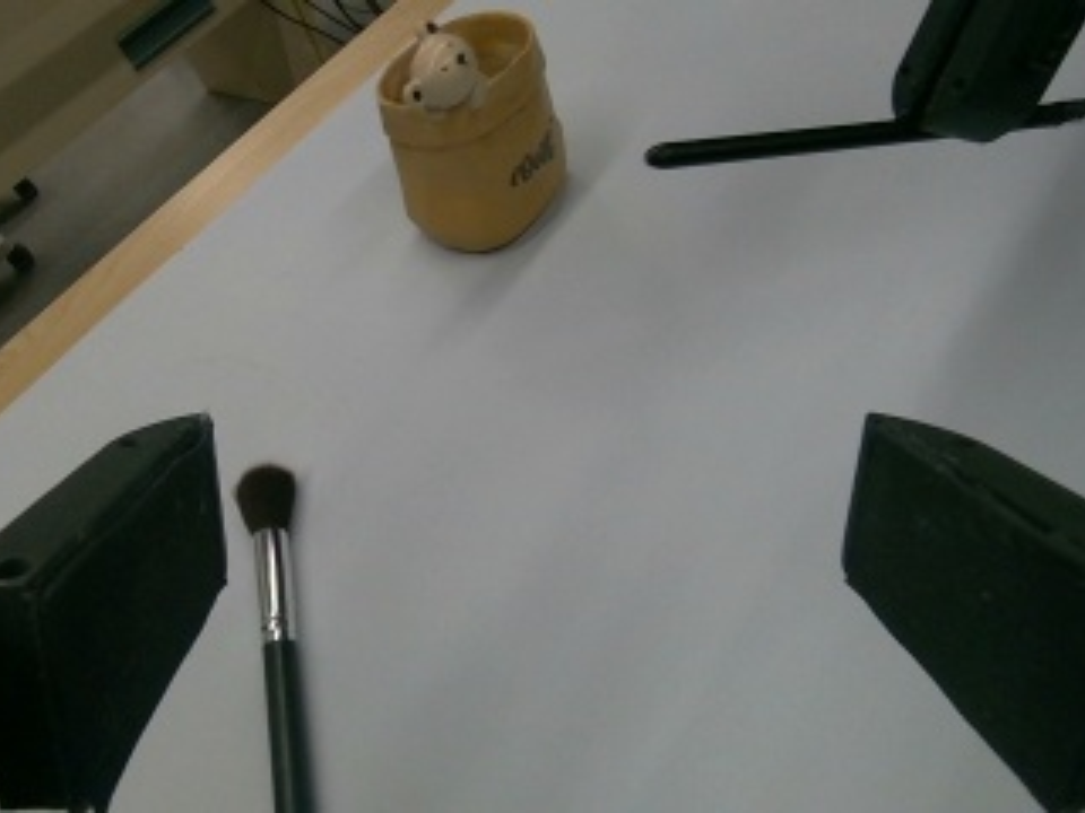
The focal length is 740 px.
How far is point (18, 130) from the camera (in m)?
1.283
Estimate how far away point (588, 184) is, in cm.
36.4
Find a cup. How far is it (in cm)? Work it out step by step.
Position in the image: (476, 137)
Endpoints: (393, 154), (554, 114)
Size in pixels = sqrt((554 - 393)^2 + (154 - 114)^2) = 166 px
Physical size ≈ 7.5 cm
Depth = focal length * physical size / size in pixels = 740 * 7.5 / 166 = 33.4 cm
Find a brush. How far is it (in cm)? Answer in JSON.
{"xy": [272, 624], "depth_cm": 25.8}
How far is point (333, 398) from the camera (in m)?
0.330
